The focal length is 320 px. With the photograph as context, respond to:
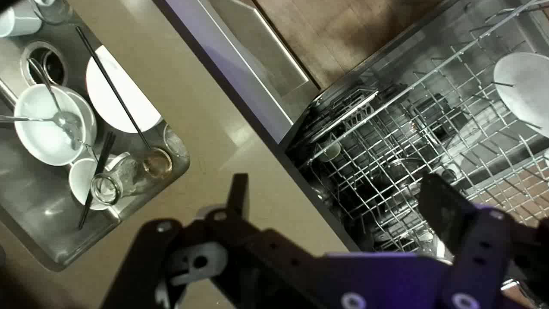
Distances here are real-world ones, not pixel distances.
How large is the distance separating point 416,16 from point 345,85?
1.303ft

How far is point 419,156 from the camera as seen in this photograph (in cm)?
106.9

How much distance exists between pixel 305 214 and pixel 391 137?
0.754m

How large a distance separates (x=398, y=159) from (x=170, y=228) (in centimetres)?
103.9

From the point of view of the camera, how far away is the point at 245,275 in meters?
0.095

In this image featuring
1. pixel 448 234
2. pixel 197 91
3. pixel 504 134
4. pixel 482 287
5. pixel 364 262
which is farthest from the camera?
pixel 504 134

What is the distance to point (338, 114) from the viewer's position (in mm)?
1026

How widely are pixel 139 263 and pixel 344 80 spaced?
101.7cm

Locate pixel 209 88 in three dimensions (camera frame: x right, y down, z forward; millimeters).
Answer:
(-85, -86, 413)

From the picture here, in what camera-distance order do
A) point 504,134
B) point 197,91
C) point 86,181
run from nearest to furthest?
point 197,91, point 86,181, point 504,134

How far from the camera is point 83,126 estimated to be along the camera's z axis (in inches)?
22.09

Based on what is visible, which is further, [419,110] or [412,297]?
[419,110]

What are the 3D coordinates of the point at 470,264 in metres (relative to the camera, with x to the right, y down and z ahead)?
(0.052, 0.029, 0.083)

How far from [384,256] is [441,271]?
16 millimetres

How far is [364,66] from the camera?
1013 mm

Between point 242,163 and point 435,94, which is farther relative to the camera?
point 435,94

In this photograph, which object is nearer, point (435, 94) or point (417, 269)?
point (417, 269)

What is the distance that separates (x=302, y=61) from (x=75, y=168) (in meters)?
0.916

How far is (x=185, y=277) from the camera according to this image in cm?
11.3

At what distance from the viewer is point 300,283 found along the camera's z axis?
0.250ft

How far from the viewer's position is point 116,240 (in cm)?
49.2

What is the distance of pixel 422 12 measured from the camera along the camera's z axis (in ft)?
3.681

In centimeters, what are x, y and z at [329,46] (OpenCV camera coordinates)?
(21.3, -41.6, 122.0)
